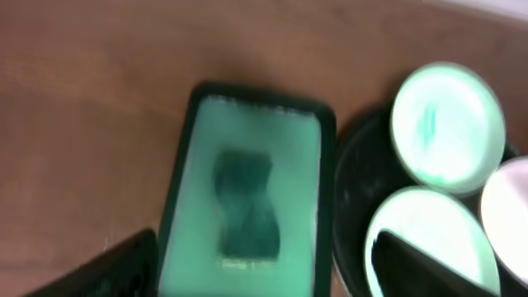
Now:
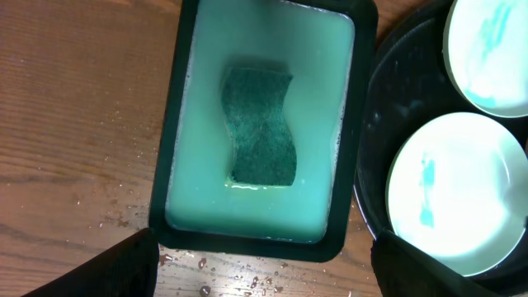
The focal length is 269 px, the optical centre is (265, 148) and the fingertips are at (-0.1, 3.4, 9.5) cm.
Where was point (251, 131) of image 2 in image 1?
[239, 211]
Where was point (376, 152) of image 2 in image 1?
[350, 229]
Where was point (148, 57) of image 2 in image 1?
[153, 153]
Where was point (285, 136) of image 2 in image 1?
[270, 216]
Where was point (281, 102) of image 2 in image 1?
[265, 186]
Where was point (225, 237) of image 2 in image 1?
out of view
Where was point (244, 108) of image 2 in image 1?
[234, 190]
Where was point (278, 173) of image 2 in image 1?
[264, 251]
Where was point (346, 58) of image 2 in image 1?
[316, 148]
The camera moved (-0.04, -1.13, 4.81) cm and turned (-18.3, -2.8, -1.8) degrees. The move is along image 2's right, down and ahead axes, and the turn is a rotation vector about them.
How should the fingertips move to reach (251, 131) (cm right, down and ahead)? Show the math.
Same point in image 1: (239, 211)
Lens distortion: small
With the camera's turn undone = (239, 211) rotated by (18.3, 2.8, 1.8) degrees = (252, 123)
Shift in y = 123 - 131 = -8 px, too small to triangulate
Depth ≈ 27.1 cm
Right of the camera = (x - centre x) * depth / focal length = (251 - 265) * 27.1 / 269 = -1.4 cm
Down from the camera = (y - centre y) * depth / focal length = (131 - 148) * 27.1 / 269 = -1.7 cm
From the fingertips = (right, down, depth) - fingertips = (-1.4, -1.7, 27.1) - (-0.1, 3.4, 9.5) = (-1.3, -5.1, 17.6) cm
Would the fingertips close on that exact spot? no
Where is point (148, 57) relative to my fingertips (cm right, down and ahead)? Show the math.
Same point in image 1: (153, 153)
Lens distortion: small, but the shift is too small to rely on once the turn is undone
Depth ≈ 27.1 cm
Right of the camera ≈ -12.0 cm
Down from the camera ≈ -9.3 cm
From the fingertips = (right, down, depth) - fingertips = (-12.0, -9.3, 27.1) - (-0.1, 3.4, 9.5) = (-11.9, -12.7, 17.6) cm
Would the fingertips close on that exact spot? no
